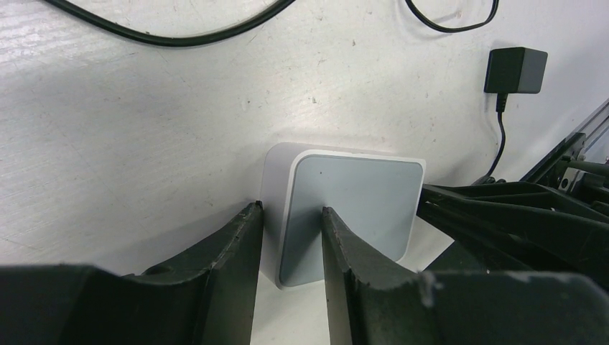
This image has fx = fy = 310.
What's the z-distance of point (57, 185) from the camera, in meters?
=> About 0.10 m from the camera.
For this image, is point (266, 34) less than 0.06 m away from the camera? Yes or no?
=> No.
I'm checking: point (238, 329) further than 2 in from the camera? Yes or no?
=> Yes.
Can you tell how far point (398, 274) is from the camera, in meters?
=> Around 0.07 m.
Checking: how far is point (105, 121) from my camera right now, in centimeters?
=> Its depth is about 11 cm.
